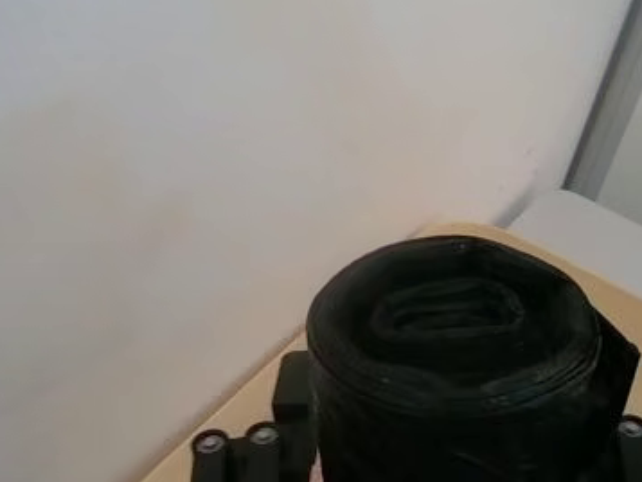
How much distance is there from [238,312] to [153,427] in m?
0.063

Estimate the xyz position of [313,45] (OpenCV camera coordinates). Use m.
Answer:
(-0.002, -0.078, 0.295)

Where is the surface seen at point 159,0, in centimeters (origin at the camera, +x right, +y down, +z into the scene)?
(-4.7, -7.0, 22.5)

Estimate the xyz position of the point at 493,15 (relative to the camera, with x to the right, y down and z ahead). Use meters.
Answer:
(0.103, -0.134, 0.425)

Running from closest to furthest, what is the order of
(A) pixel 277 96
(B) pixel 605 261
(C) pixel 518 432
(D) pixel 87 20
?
(C) pixel 518 432
(D) pixel 87 20
(A) pixel 277 96
(B) pixel 605 261

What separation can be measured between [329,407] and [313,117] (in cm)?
19.9

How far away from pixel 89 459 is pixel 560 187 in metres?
0.608

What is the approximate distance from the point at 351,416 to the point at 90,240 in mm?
139

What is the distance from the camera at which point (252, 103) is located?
0.917ft

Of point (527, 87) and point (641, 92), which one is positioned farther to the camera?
point (641, 92)

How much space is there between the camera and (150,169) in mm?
251

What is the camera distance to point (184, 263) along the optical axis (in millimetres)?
288

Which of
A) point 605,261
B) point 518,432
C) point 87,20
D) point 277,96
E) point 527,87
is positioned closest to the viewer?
point 518,432

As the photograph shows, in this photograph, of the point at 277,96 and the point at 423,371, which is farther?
the point at 277,96

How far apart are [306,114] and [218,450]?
0.187m

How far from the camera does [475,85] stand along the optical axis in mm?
450

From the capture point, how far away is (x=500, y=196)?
23.60 inches

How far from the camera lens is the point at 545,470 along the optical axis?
0.128 metres

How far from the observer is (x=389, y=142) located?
1.269ft

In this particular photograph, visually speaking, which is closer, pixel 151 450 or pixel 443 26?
pixel 151 450

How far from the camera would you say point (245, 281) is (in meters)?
0.330

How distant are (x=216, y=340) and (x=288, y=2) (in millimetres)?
150

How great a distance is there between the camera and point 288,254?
0.352 metres
